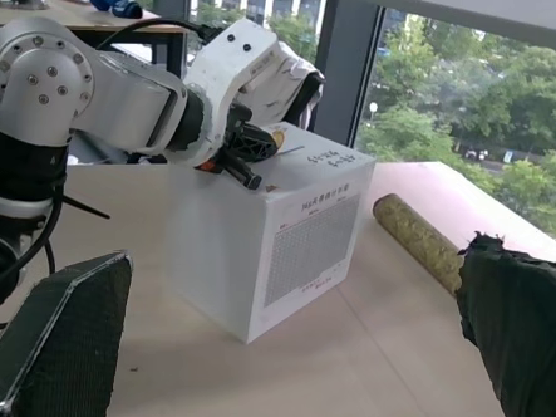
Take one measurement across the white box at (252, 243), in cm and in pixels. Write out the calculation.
Real size ≈ 20.2 cm
Edge pixels: (231, 330), (282, 124)
Size in the image = √((282 - 231)² + (330 - 124)²) = 212 px
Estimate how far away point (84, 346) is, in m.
0.077
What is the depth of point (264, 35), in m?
0.350
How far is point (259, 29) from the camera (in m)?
0.354
